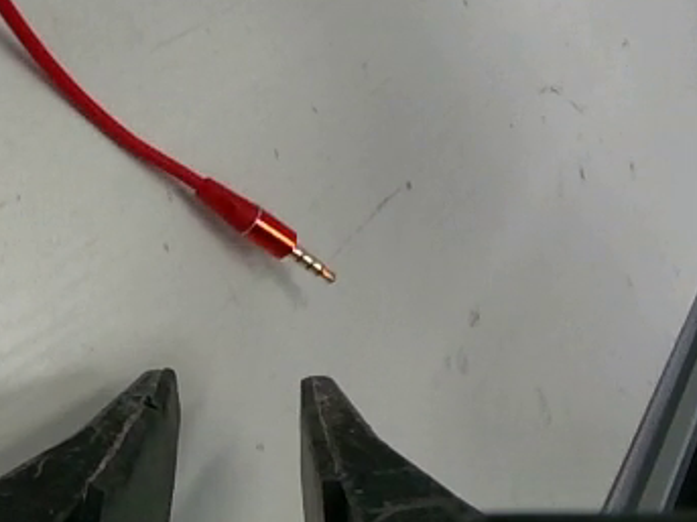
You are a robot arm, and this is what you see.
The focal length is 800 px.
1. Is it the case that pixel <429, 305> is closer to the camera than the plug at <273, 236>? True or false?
false
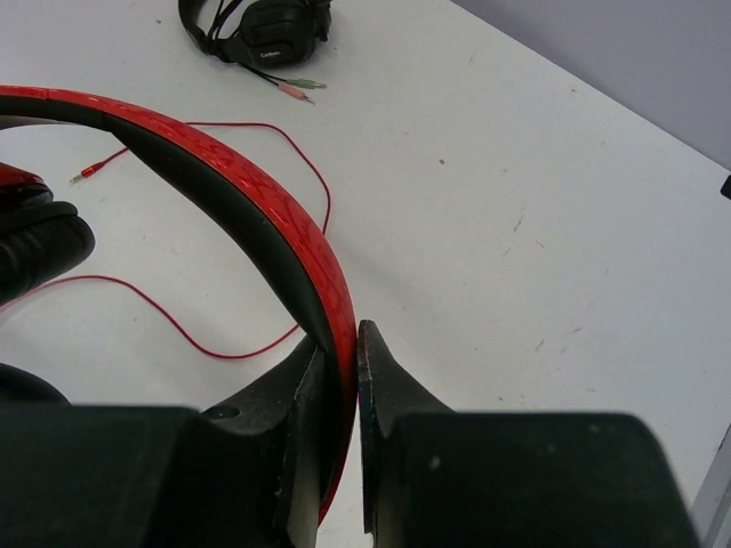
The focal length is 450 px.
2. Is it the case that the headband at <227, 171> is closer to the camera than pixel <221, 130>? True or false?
true
